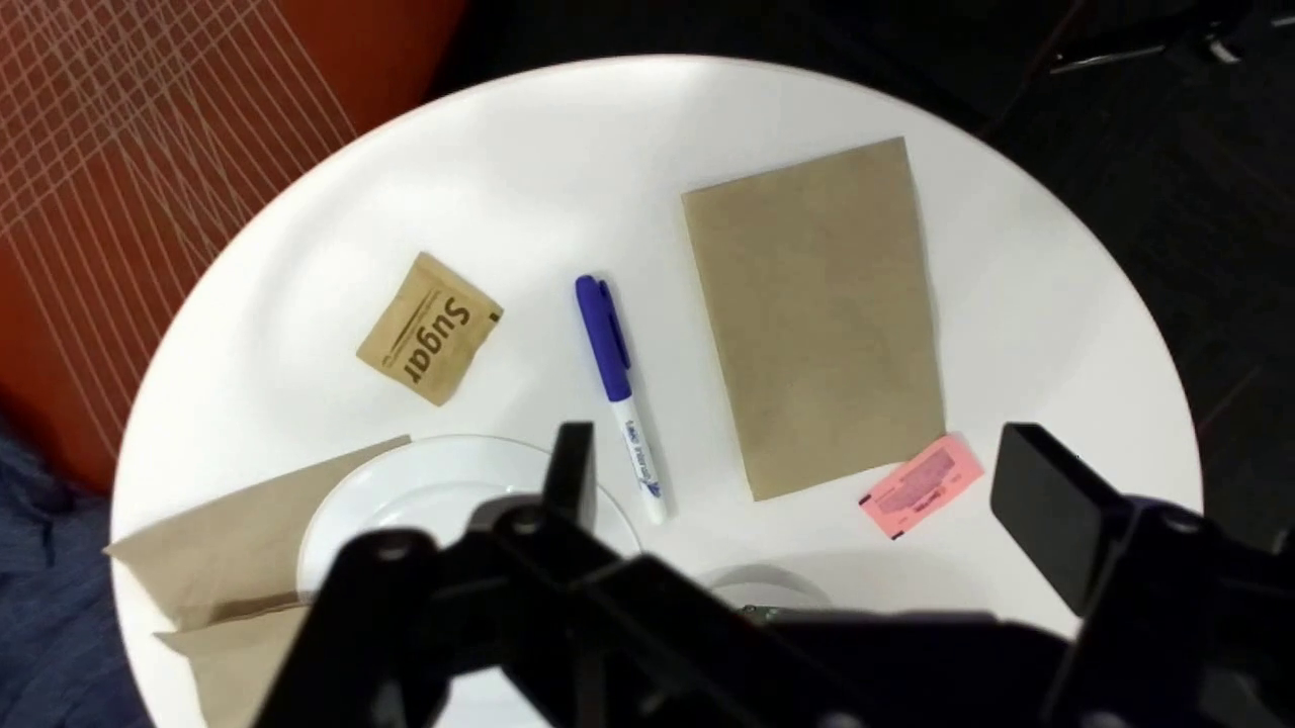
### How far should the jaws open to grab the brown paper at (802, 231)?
10.6 cm.

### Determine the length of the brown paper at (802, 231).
16.2 cm.

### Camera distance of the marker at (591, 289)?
35.3 cm.

